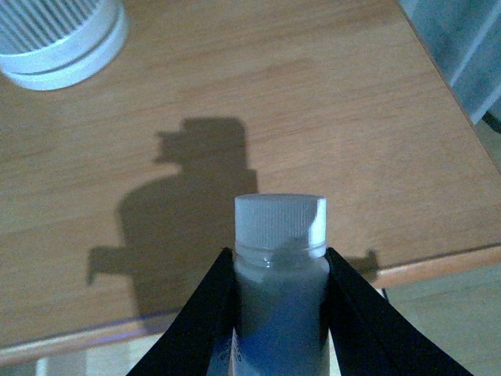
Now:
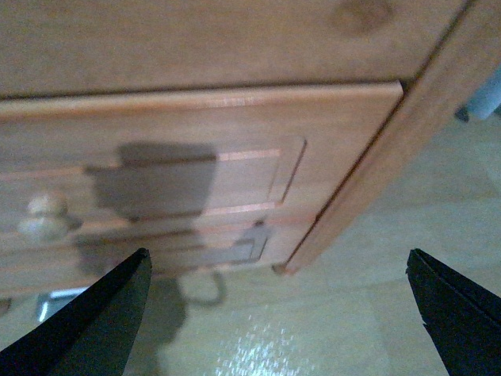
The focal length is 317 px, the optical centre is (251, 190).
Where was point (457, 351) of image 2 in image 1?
on the gripper
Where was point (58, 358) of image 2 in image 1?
on the gripper
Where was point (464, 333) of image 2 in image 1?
on the gripper
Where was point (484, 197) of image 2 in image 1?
out of view
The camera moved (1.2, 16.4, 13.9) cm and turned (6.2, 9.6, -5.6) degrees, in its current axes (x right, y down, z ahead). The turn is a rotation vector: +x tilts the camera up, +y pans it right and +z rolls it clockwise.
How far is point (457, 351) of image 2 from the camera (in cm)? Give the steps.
Match in image 1: it moves with the camera, so can't triangulate
Depth by eye ~ 8.0 cm
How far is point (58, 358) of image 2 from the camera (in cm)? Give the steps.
Match in image 1: it moves with the camera, so can't triangulate
Depth by eye ~ 5.9 cm
